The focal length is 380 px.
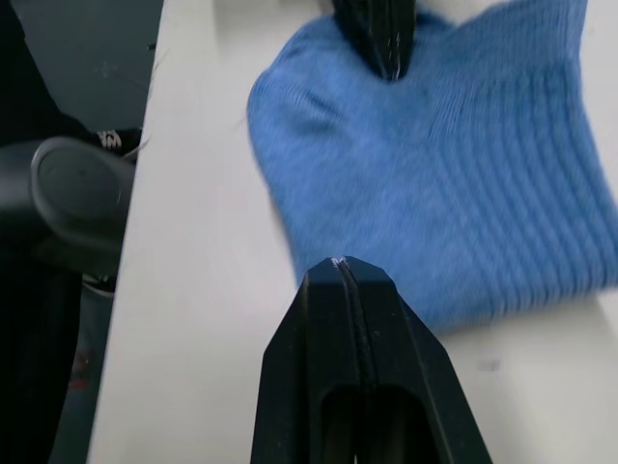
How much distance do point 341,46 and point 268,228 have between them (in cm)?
7.7

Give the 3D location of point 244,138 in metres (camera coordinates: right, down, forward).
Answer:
(-0.023, -0.032, 0.132)

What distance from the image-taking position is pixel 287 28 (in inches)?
6.05

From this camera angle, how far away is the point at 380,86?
136 millimetres

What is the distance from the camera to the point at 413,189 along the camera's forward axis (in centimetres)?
11.2

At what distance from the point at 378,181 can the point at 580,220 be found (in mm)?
55

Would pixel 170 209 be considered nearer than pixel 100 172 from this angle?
Yes

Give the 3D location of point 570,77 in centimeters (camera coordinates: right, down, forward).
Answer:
(7.2, -4.2, 10.2)

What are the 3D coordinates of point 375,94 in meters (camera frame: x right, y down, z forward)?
(0.023, -0.047, 0.132)

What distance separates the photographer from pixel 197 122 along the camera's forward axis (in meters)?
0.135

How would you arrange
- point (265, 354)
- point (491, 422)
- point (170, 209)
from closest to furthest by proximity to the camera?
point (265, 354) < point (491, 422) < point (170, 209)

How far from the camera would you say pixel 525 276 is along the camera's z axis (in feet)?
0.323

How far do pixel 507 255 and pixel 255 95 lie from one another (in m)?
0.097

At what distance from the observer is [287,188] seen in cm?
11.7

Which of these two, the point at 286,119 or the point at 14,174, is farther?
the point at 14,174

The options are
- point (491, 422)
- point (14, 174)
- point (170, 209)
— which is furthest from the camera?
point (14, 174)

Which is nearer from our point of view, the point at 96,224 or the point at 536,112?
the point at 536,112

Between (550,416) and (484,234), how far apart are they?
0.049 m

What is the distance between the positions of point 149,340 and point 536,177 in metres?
0.117

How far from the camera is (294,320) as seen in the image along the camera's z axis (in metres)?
0.070

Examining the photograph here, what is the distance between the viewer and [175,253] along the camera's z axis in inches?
4.58

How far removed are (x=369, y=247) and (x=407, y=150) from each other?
35 mm

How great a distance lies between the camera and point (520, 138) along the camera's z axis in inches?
4.18
